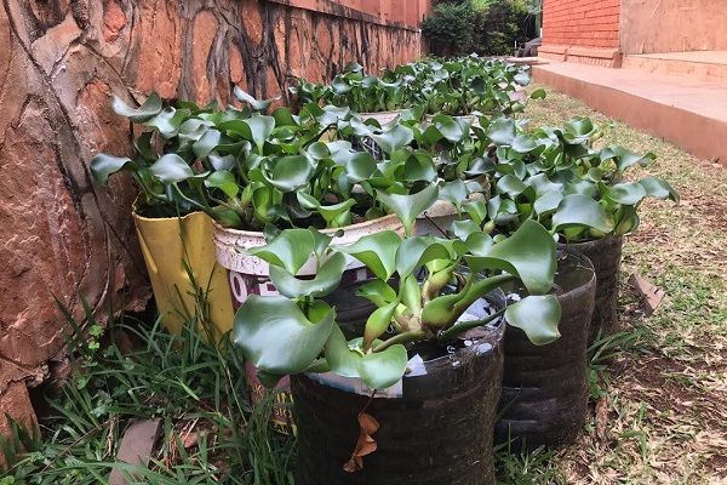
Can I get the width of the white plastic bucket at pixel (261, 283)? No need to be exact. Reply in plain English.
Close to 0.3 m.
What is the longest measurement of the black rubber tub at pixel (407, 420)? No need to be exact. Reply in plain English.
around 0.3 m
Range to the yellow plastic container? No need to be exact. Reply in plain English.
It's about 1.8 m away.
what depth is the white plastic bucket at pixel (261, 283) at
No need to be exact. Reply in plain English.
About 1.7 m.
